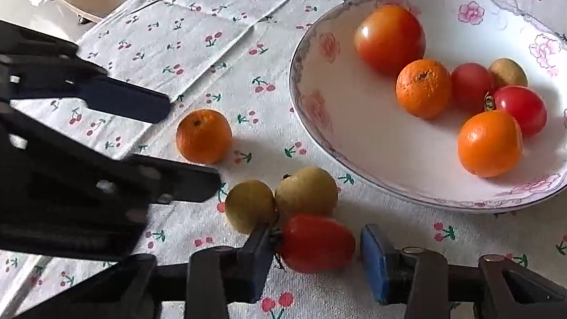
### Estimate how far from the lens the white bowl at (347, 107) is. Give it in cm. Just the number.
21.3

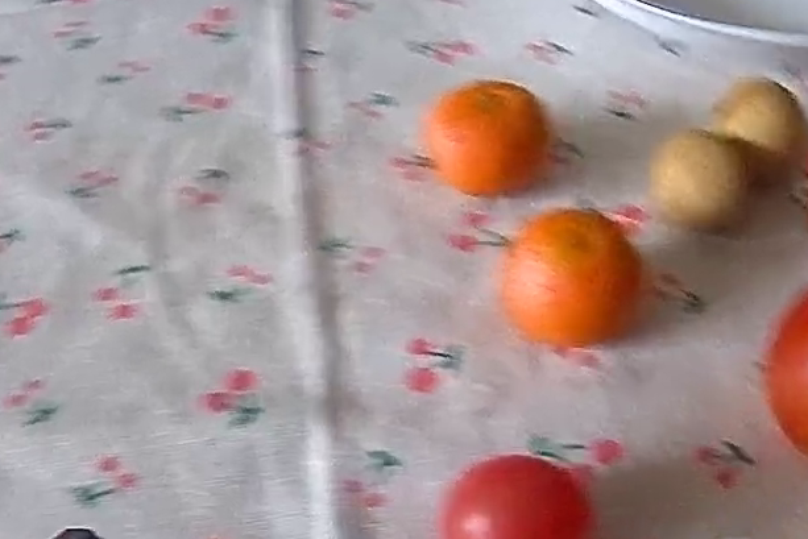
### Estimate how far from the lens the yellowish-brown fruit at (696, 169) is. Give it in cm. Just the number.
24.0

